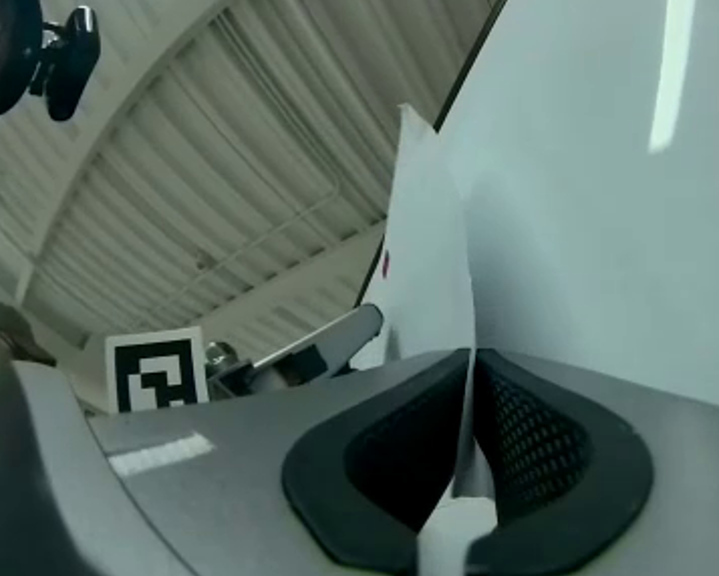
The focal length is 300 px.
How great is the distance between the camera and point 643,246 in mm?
69

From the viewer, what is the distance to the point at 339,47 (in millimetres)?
1117

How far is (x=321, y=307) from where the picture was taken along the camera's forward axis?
2603 millimetres

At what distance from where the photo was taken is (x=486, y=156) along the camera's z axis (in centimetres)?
16.9

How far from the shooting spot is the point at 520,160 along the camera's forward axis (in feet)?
0.439

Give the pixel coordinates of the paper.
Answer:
(432, 258)

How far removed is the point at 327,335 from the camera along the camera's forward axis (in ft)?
0.772

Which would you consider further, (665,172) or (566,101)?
(566,101)

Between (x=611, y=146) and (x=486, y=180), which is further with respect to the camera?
(x=486, y=180)

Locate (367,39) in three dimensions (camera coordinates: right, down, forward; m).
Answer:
(-0.046, -1.057, 1.070)

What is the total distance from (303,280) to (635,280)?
7.274ft

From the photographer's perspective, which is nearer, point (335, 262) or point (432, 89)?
point (432, 89)

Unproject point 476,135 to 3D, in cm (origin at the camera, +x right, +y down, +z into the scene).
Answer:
(7.8, -10.6, 18.4)

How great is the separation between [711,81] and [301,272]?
2.222 metres

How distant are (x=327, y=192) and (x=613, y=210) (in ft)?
5.787

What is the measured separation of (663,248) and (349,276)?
2.243 metres

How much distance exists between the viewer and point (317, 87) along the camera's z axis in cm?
126.9

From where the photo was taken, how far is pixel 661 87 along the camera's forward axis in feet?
0.171
